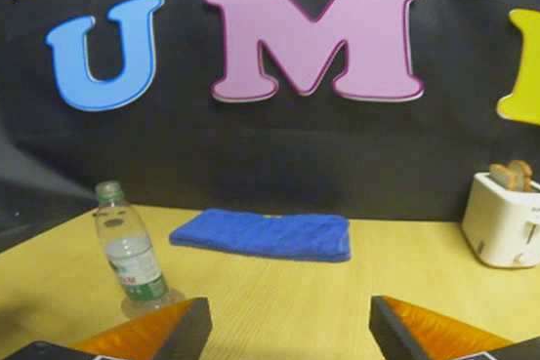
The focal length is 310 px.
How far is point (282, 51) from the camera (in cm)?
52.2
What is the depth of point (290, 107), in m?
0.57
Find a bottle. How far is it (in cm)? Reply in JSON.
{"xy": [118, 223], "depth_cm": 31.7}
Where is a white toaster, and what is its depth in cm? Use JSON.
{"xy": [509, 223], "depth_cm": 42.1}
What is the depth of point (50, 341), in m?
0.28
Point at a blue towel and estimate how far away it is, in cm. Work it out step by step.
Position in the image: (244, 233)
Edge pixels: (176, 230), (348, 239)
Size in the image = sqrt((348 - 176)**2 + (239 - 230)**2) = 172 px
Physical size ~ 34.0 cm
Depth = focal length * physical size / size in the image = 310 * 34.0 / 172 = 61.3 cm
